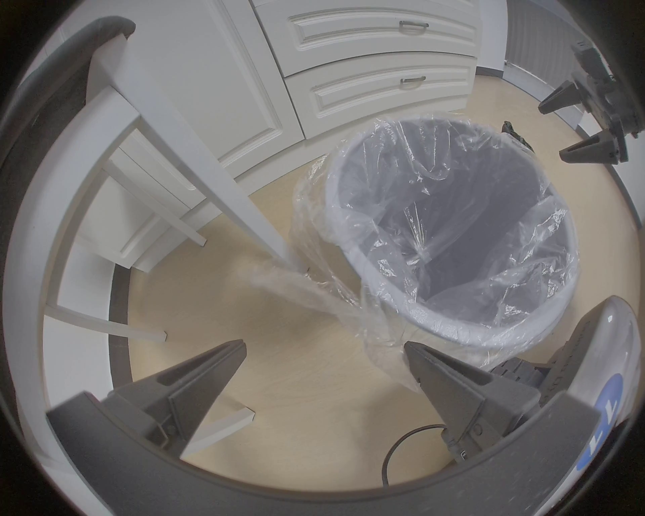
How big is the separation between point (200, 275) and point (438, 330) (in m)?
0.558

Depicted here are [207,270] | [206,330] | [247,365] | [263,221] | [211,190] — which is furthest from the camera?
[207,270]

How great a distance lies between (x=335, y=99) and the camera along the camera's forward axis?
364mm

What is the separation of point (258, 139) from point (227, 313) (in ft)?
1.458

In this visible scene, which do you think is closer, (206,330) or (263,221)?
(263,221)

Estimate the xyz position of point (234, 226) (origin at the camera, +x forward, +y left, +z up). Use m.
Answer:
(0.484, 0.264, 0.097)

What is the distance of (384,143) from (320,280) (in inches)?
10.58

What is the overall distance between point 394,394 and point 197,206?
2.233ft

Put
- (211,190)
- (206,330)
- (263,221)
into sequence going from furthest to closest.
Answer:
1. (206,330)
2. (263,221)
3. (211,190)

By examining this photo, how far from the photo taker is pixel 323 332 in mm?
315

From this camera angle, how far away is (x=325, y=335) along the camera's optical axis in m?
0.312

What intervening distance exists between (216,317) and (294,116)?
0.545 meters

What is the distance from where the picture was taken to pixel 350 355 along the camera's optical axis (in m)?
0.287

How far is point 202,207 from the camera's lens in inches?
18.30

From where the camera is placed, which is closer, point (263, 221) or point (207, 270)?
point (263, 221)

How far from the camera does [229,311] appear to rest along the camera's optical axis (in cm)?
37.7

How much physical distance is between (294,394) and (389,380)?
0.178 m

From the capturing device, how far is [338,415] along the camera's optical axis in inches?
9.68

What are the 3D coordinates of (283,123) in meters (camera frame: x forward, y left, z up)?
(0.371, 0.100, 0.347)

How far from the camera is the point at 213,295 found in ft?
1.334

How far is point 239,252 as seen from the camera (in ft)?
1.439

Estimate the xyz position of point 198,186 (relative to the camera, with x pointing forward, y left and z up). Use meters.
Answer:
(0.132, 0.114, 0.066)

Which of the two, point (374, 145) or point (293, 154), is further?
point (293, 154)
